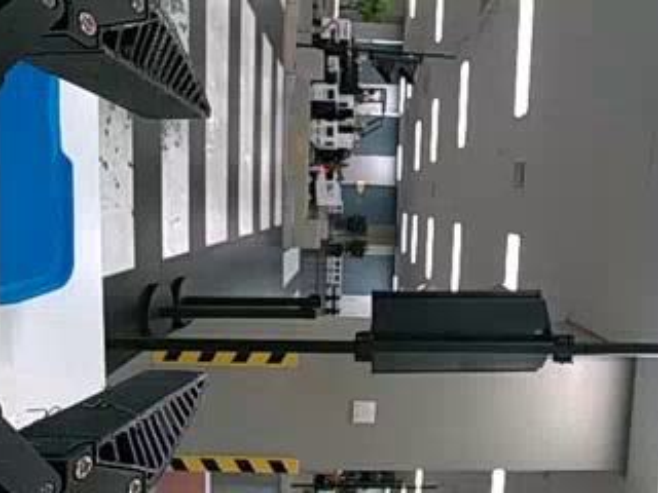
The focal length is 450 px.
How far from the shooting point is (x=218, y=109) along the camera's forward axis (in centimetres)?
353.8

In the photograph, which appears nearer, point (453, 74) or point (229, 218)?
point (229, 218)

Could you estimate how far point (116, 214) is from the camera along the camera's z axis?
2123mm

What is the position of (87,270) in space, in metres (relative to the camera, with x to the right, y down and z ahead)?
(-0.302, 0.030, 0.588)

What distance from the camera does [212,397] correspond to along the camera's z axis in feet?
8.266

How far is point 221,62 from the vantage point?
3.539 metres

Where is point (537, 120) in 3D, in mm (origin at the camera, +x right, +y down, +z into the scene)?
(1904, -1157, 3879)

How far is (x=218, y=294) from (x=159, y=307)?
1221 mm

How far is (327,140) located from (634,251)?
7.672 metres

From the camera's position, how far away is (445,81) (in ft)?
24.998

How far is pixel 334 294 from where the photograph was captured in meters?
12.102

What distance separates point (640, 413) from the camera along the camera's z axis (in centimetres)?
229.2

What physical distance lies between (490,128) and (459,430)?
153.47 inches

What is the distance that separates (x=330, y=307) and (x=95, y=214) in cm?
1141.3

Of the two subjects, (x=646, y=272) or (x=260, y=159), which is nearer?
(x=646, y=272)

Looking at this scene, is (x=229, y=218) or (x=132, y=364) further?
(x=229, y=218)

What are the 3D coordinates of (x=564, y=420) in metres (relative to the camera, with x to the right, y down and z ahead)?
(1.349, 0.999, 2.423)

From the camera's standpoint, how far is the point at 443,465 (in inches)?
98.08

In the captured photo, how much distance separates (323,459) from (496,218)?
3.365 metres

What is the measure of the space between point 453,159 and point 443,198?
0.758 m

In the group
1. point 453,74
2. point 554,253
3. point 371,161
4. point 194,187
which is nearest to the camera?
point 194,187

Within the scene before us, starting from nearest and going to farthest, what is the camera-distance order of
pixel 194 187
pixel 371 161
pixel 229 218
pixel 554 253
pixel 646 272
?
pixel 646 272
pixel 194 187
pixel 554 253
pixel 229 218
pixel 371 161

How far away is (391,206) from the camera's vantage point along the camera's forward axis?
1208.7cm
